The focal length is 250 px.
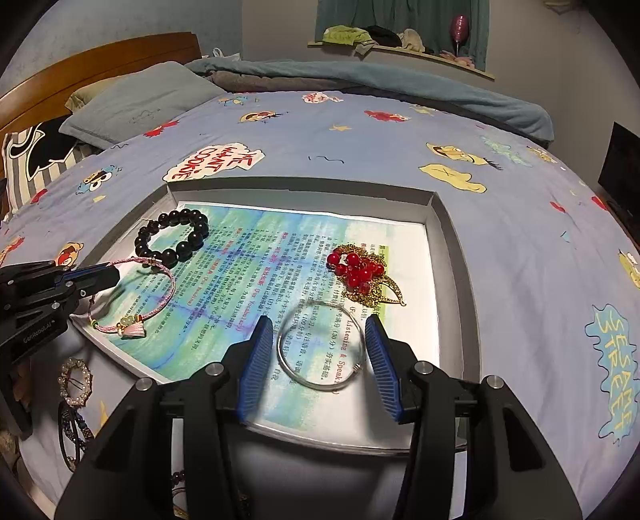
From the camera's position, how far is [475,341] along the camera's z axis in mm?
94

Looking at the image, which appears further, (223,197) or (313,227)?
(223,197)

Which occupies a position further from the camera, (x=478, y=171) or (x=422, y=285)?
(x=478, y=171)

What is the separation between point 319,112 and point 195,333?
2.037 ft

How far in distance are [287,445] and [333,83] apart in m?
1.12

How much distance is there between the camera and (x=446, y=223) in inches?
6.43

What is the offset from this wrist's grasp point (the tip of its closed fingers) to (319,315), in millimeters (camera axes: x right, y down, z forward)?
(0, -4, 21)

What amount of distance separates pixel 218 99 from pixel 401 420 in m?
1.08

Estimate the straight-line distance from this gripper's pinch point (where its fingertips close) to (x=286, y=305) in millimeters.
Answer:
35

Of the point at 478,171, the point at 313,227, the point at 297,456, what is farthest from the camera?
the point at 478,171

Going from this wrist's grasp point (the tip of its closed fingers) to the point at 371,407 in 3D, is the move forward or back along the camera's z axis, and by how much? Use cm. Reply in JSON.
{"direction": "back", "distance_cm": 2.2}

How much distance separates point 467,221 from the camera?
0.723 ft

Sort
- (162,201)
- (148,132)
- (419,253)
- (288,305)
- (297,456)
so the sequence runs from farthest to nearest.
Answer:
(148,132) > (162,201) > (419,253) > (288,305) > (297,456)

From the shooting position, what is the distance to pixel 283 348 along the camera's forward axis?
0.14 m

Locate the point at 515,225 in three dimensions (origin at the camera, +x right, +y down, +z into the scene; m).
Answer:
(0.231, -0.043, 0.216)

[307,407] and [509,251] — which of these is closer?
[307,407]

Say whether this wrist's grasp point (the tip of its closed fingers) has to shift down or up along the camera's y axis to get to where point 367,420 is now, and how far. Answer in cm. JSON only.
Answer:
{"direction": "down", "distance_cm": 4.2}

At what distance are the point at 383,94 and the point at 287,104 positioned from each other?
453 mm

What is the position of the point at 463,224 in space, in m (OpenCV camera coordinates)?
(0.149, -0.038, 0.216)

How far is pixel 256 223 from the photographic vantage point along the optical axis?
8.71 inches

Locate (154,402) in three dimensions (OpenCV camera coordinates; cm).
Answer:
(-5.1, 4.4, 5.5)

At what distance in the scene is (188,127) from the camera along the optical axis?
1.686 ft

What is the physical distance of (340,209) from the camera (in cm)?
22.0

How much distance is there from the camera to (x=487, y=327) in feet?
0.44

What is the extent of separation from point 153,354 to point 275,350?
0.08 meters

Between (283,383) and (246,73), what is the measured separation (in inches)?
49.74

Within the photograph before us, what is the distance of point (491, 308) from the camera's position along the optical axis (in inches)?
5.70
